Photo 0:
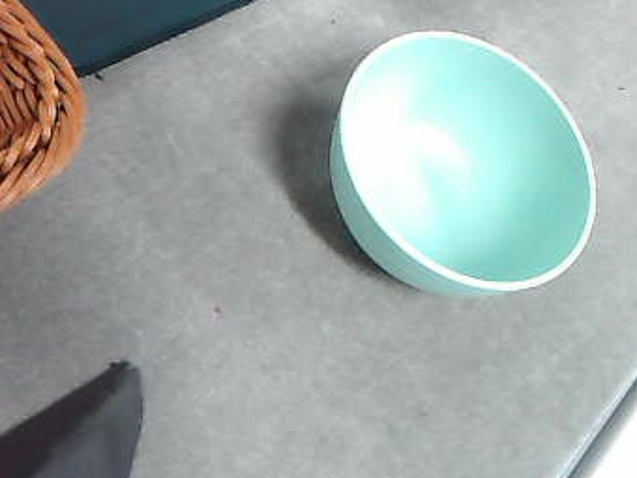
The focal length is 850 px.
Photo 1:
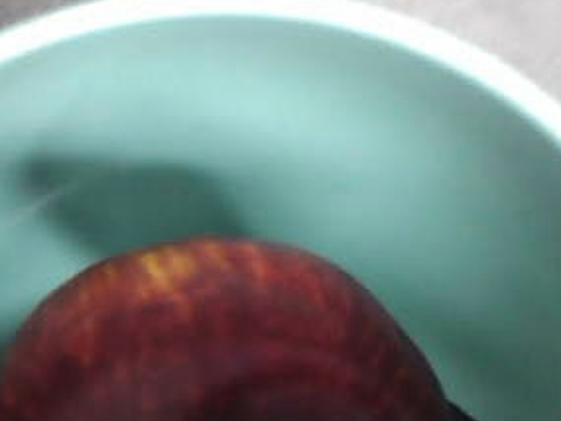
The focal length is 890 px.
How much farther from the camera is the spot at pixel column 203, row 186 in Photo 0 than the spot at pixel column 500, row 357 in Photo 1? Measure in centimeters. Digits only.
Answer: 22.5
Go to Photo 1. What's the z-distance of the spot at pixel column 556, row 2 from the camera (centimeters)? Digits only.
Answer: 16.7
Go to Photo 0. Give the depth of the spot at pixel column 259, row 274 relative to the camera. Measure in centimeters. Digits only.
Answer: 35.6
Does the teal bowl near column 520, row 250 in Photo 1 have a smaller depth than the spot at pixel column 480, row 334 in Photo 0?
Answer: Yes
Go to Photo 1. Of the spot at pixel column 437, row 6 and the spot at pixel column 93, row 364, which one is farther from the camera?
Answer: spot at pixel column 437, row 6
